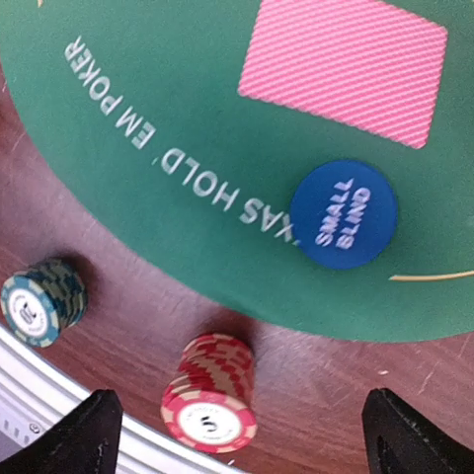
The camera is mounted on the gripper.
**Question:** To aim at the pink-backed playing card at column 355, row 63, where should the TCP go, across and up or down in inches?
**Answer:** The move is 2.0 in to the right and 4.1 in up.

**Question:** To aim at the blue poker chip at column 343, row 211, where should the TCP go, across and up or down in inches?
**Answer:** The move is 1.8 in to the right and 1.5 in up.

**Question:** In the approach direction, what's the distance between the fingertips and the blue poker chip at column 343, row 211 in inches?
**Answer:** 2.8 in in the pointing direction.

**Question:** Looking down the gripper's axis, how far ahead of the tips is the pink-backed playing card at column 355, row 63 in inches?
**Answer:** Still 3.4 in.

